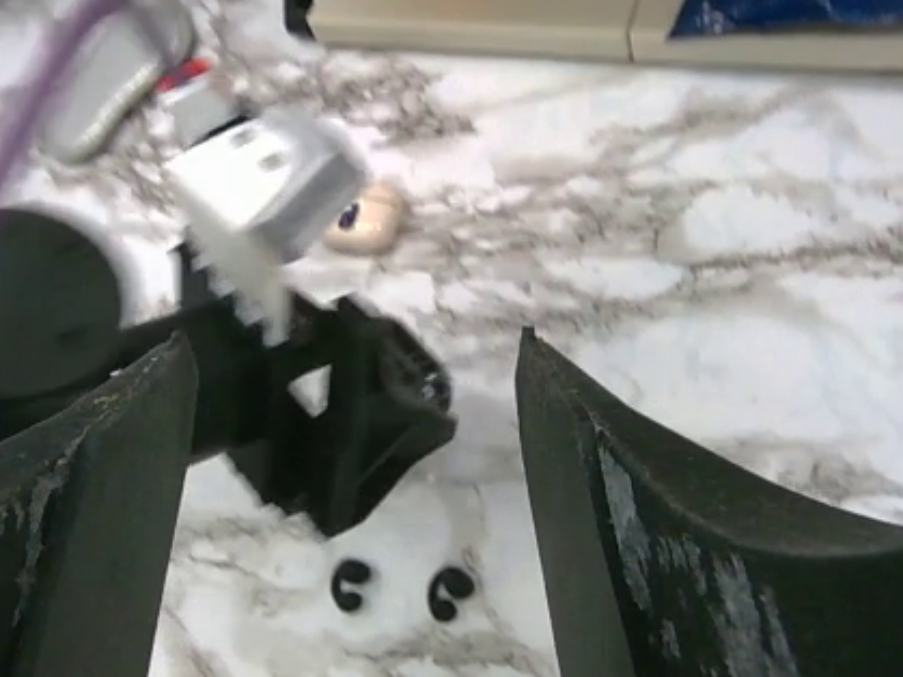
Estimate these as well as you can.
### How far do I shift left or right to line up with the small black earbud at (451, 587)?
Around 39mm right.

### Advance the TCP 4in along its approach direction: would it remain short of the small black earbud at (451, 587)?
no

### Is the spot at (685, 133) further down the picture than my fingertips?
No.

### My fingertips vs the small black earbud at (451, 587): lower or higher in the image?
The fingertips are higher in the image.

